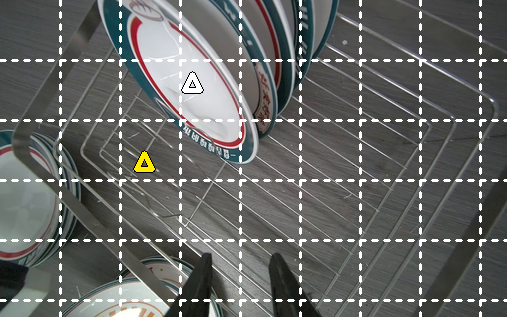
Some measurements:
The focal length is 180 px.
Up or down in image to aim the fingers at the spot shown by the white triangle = Up
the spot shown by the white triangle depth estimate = 168 mm
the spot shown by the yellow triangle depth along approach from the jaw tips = 195 mm
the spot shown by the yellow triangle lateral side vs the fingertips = Left
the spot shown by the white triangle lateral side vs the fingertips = Left
